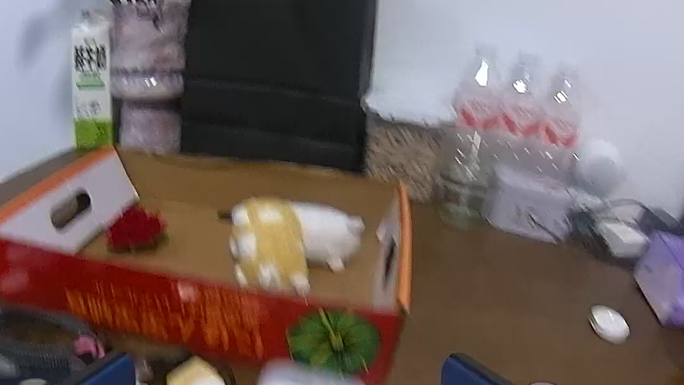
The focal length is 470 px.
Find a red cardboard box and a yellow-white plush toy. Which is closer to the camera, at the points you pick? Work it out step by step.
Red cardboard box: pixel (178, 294), depth ~ 30.2 cm
Yellow-white plush toy: pixel (265, 242), depth ~ 38.1 cm
Compare the depths: 30.2 < 38.1
Closer: red cardboard box
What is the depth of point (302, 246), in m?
0.39
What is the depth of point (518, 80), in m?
0.59
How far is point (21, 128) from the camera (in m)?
0.91
